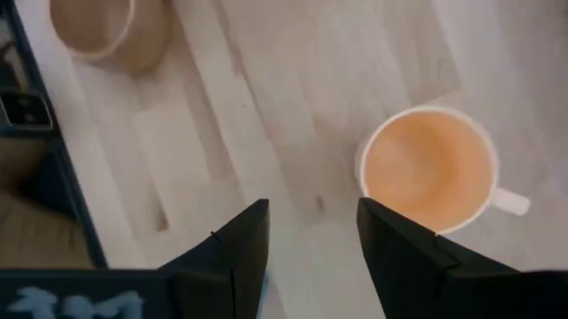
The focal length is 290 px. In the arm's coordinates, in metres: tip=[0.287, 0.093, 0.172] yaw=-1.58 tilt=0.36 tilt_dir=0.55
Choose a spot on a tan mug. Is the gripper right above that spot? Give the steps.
Tan mug: pixel (111, 31)
Where the gripper would land: (331, 170)
Offset right in the picture ≈ -0.231 m
Offset up in the picture ≈ 0.144 m
Picture right, in the arm's axes = (cos(yaw), sin(yaw)) = (cos(-1.58), sin(-1.58)) = (-0.009, -1.000)
Picture up, in the arm's axes = (-sin(yaw), cos(yaw)) = (1.000, -0.009)
Move = offset right * picture right + offset up * picture up = -0.231 * (-0.009, -1.000) + 0.144 * (1.000, -0.009) = (0.146, 0.230) m
Goal = tip + move = (0.287, 0.093) + (0.146, 0.230) = (0.433, 0.323) m
Length of the move = sqrt(0.146^2 + 0.230^2) = 0.272 m
Lined up (within 0.02 m)? 0.272 >= 0.02, so no
